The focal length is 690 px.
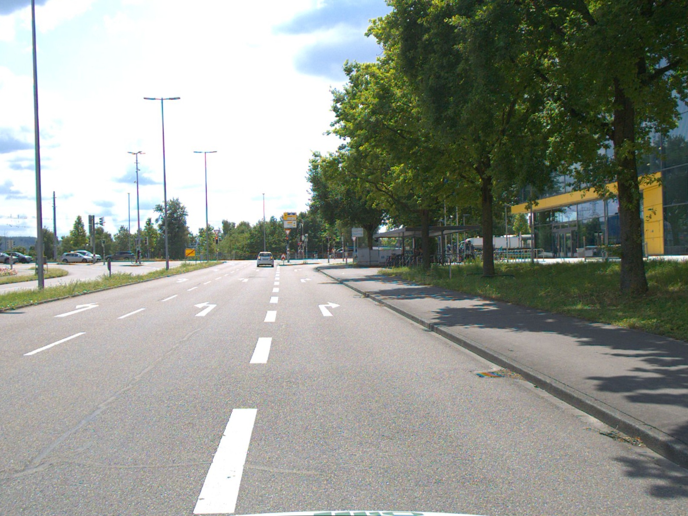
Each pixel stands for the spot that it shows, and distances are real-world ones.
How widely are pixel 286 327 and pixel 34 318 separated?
663 cm

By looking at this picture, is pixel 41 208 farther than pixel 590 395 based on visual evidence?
Yes

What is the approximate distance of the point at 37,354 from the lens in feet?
35.8

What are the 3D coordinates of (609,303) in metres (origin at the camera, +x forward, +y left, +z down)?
(16.87, -6.40, 1.04)

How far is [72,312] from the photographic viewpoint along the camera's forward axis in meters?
18.4

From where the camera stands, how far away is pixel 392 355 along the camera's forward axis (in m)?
10.8

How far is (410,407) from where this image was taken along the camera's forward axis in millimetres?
7136

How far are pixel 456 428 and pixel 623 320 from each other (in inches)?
316

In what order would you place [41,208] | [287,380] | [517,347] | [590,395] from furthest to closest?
1. [41,208]
2. [517,347]
3. [287,380]
4. [590,395]

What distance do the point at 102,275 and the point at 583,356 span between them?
3084 cm

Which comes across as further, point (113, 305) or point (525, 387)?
point (113, 305)

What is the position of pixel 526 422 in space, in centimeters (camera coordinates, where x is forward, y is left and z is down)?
(652, -171, 146)

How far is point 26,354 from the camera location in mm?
10920

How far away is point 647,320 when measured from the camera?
1254 cm

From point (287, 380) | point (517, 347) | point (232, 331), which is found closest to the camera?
point (287, 380)

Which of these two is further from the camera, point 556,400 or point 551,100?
point 551,100

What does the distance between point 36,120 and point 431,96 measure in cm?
1438

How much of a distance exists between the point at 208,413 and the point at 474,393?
2.98 m

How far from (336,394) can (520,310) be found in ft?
31.0

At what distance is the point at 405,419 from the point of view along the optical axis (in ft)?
21.9

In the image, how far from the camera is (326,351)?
1121cm

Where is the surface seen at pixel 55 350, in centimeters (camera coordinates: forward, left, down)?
(1137, 475, 145)

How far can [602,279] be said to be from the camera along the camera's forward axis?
22.5 m
